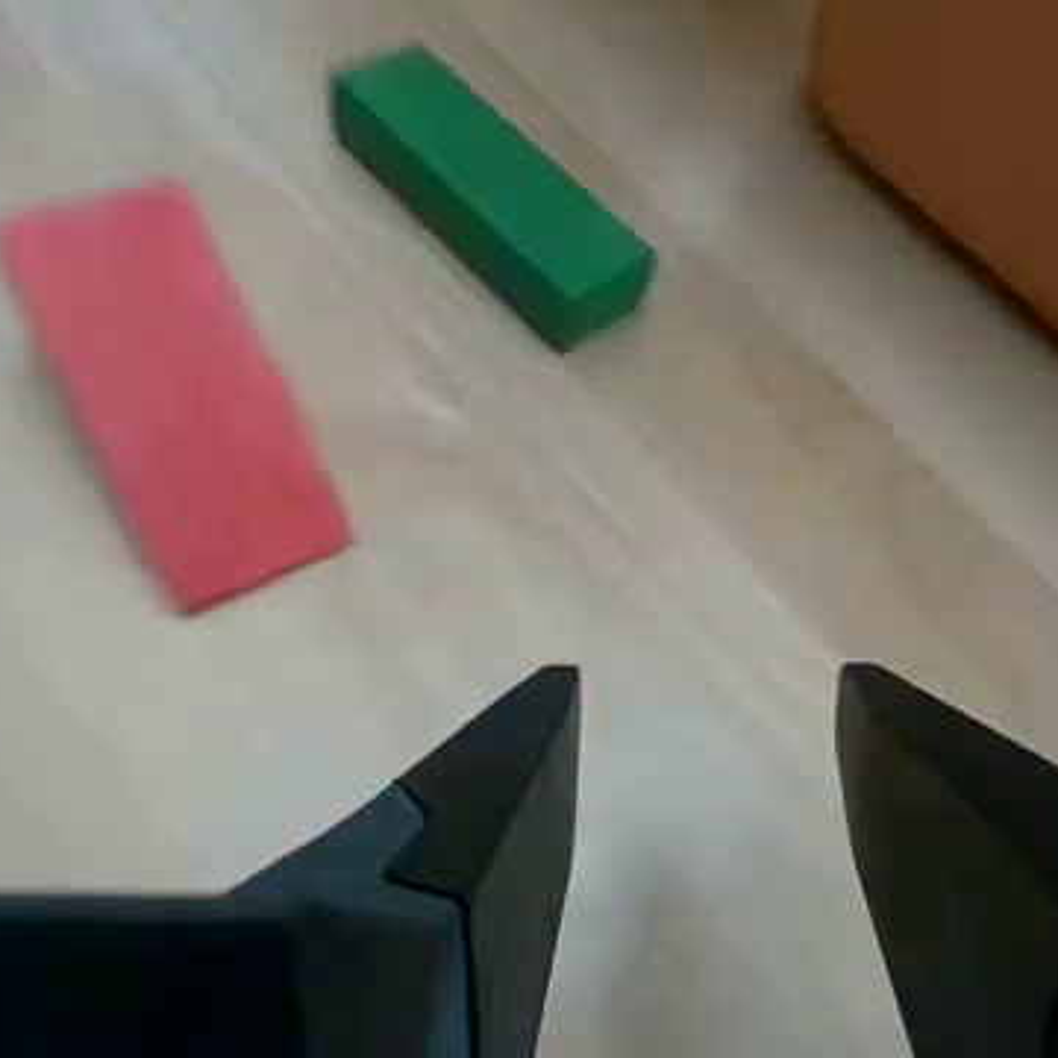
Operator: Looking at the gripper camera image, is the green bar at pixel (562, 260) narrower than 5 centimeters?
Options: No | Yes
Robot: Yes
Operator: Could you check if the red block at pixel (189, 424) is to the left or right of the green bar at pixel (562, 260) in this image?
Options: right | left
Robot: left
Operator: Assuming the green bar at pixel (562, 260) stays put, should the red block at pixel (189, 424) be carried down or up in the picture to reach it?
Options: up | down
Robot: up
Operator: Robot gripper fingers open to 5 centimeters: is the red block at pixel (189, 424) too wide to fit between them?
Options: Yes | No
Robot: No
